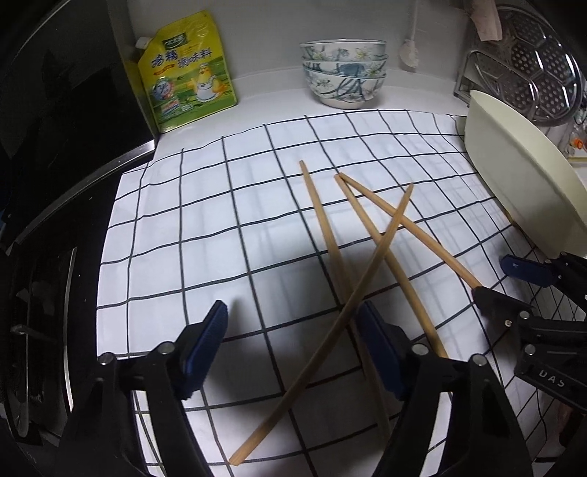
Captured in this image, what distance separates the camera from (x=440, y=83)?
34.1 cm

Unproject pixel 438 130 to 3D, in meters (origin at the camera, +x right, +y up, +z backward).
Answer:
(0.201, 0.160, -0.234)

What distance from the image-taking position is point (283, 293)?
135mm

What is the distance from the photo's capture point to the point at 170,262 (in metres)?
0.14

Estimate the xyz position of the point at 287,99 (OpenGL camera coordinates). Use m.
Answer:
(-0.009, 0.221, -0.288)

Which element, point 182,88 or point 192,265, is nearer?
point 192,265

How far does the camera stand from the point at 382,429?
0.288ft

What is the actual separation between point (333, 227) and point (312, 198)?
1.22 inches

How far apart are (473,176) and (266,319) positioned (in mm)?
267

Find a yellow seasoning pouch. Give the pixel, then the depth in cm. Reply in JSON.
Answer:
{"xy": [187, 73], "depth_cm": 22.2}

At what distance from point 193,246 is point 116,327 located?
87mm

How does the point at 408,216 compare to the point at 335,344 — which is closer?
the point at 335,344

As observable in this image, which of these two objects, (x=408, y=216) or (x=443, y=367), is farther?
(x=408, y=216)

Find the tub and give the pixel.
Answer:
(521, 176)

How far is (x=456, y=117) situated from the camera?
237 mm

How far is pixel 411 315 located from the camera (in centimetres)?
12.2

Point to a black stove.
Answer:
(55, 184)

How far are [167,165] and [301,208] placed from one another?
14.9 cm

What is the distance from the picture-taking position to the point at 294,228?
16.0cm

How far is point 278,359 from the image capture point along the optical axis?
115 millimetres

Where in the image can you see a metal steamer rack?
[543, 73]

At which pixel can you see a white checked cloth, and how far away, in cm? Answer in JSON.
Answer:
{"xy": [228, 206], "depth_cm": 17.2}
